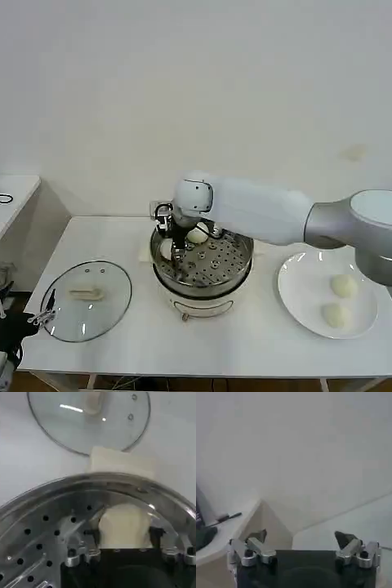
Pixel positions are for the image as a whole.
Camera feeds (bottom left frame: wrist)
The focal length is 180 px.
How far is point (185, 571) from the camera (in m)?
0.123
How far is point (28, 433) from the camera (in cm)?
36.8
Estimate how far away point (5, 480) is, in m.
0.343
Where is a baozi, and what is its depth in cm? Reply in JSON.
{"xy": [124, 526], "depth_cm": 19.5}
